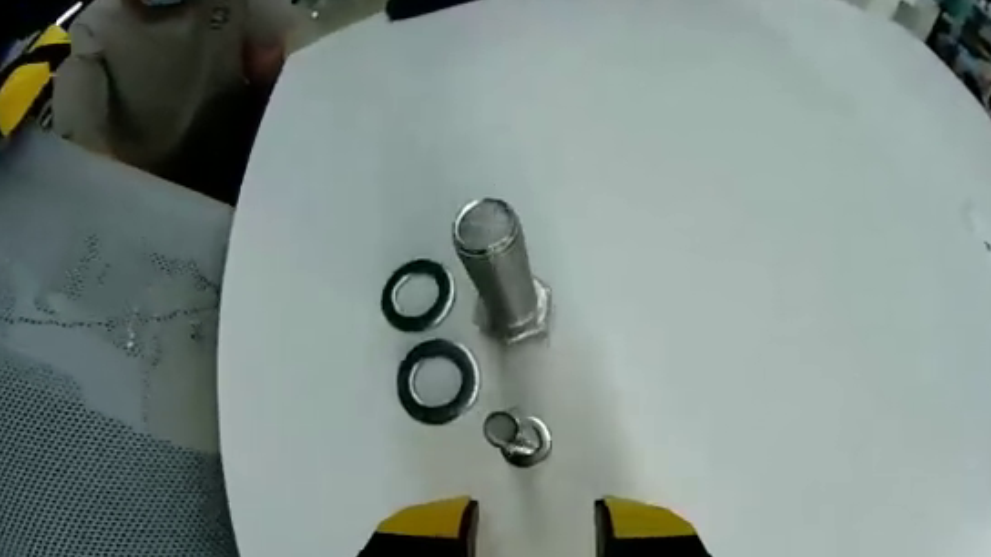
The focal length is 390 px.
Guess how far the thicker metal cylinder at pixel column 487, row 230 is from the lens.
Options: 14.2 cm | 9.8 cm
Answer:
9.8 cm
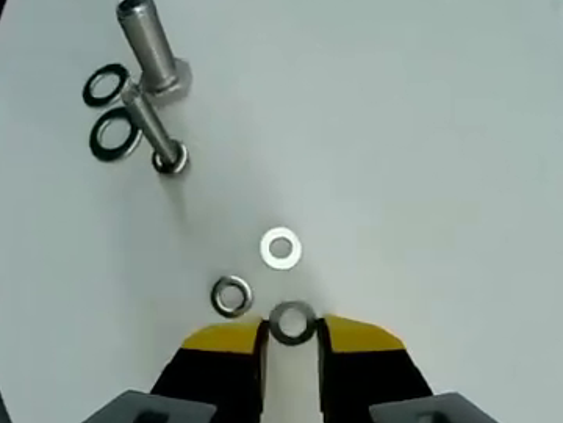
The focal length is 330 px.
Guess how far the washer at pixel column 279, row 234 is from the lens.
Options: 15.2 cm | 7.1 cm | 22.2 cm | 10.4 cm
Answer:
15.2 cm
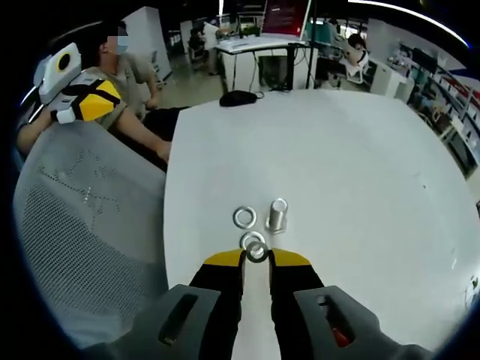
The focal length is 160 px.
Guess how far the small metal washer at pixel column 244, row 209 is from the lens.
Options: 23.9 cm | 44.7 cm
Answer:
23.9 cm
